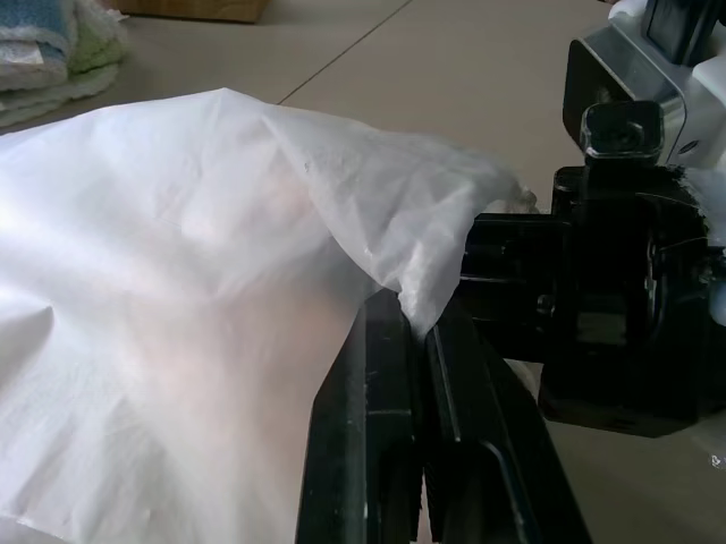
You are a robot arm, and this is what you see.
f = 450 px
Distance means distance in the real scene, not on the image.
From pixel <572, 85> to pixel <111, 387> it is 14.9 cm.
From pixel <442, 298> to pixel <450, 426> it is 2.6 cm.
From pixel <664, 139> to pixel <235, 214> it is 10.3 cm.
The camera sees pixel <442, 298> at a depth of 8.0 cm.
